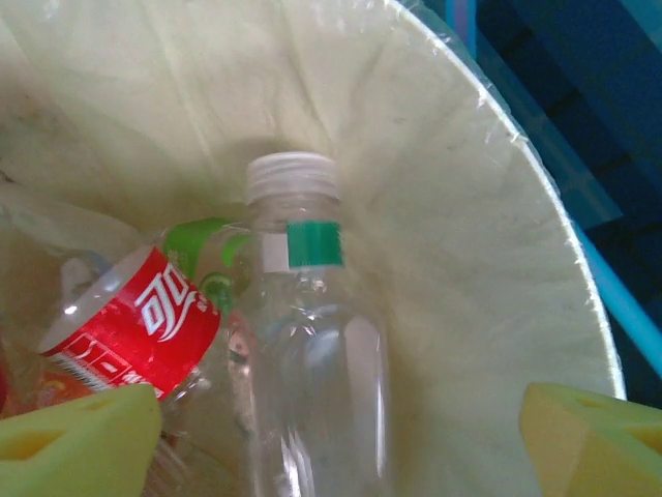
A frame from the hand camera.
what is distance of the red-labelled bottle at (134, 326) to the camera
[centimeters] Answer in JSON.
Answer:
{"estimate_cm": 15.7}
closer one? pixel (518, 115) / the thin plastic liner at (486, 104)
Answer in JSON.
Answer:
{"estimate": "thin plastic liner at (486, 104)"}
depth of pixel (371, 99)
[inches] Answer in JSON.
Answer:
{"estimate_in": 5.6}
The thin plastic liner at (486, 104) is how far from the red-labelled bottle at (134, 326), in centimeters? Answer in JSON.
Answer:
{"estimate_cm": 14.7}
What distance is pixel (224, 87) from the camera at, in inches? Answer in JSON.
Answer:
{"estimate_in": 6.5}
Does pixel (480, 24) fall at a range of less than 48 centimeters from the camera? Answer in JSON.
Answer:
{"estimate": true}
